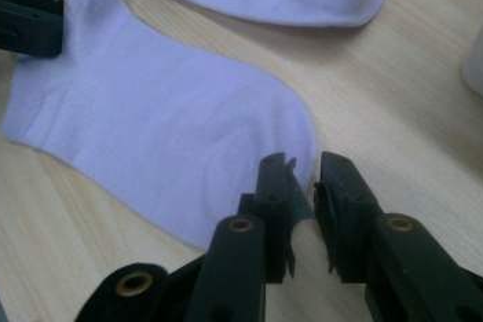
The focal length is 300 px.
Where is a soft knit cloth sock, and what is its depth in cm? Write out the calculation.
Location: (161, 117)
Endpoints: (119, 199), (205, 51)
Size in the image = sqrt((205 - 119)**2 + (199 - 51)**2) = 171 px
Actual size ~ 8.3 cm
Depth = focal length * actual size / size in the image = 300 * 8.3 / 171 = 14.6 cm
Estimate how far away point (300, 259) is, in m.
0.12
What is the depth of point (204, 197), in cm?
13.0
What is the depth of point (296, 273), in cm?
11.4
